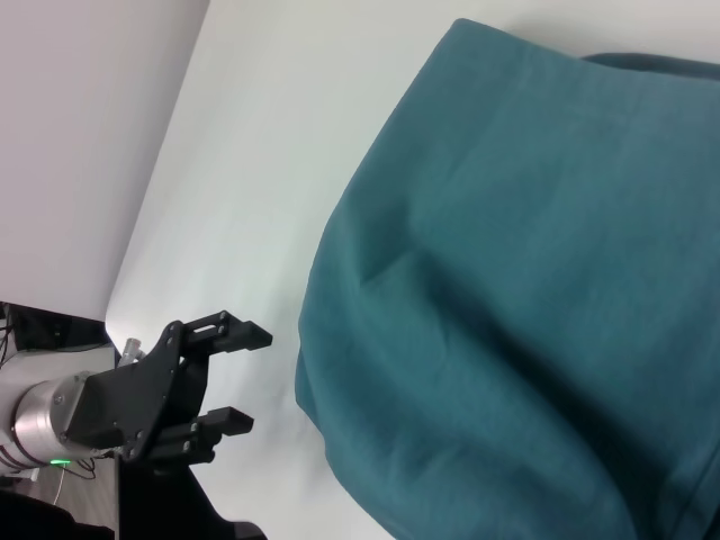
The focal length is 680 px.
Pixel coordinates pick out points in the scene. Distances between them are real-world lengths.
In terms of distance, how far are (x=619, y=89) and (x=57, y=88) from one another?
662 mm

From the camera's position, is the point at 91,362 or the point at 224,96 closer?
the point at 224,96

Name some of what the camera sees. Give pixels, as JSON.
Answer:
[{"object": "shirt", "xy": [518, 271]}]

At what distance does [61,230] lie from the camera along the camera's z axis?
793mm

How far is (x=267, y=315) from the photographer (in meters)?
0.503

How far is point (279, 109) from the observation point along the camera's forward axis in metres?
0.574

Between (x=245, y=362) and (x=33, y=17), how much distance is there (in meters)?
0.480

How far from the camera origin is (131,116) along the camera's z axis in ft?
2.666

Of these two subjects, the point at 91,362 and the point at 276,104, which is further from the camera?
the point at 91,362

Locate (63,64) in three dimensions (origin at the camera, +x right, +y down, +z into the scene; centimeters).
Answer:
(-33.2, -22.9, 75.6)

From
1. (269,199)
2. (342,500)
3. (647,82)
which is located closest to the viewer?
(647,82)

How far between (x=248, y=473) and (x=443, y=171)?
24.8 centimetres

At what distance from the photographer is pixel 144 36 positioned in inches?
31.34

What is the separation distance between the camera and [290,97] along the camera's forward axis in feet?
1.846

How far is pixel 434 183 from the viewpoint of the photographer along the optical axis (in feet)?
1.153

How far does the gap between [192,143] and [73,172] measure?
6.87 inches

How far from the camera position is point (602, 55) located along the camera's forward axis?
31.7cm

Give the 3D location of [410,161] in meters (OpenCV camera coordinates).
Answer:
(0.024, -0.060, 0.368)
